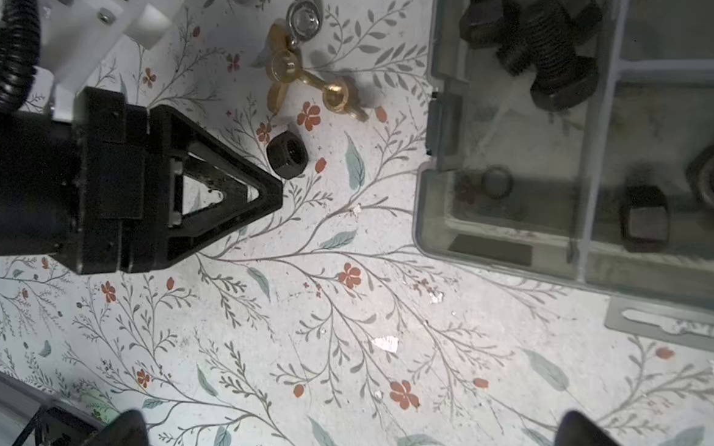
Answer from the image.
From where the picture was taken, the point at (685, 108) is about 17 cm away.
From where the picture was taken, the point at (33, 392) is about 46 cm away.
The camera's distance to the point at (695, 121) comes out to 17 cm.
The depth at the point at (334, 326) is 27 cm.
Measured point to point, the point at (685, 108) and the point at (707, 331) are 9 cm apart.
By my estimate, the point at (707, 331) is 17 cm from the camera.
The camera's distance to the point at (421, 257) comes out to 23 cm.
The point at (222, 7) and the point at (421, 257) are 20 cm apart.
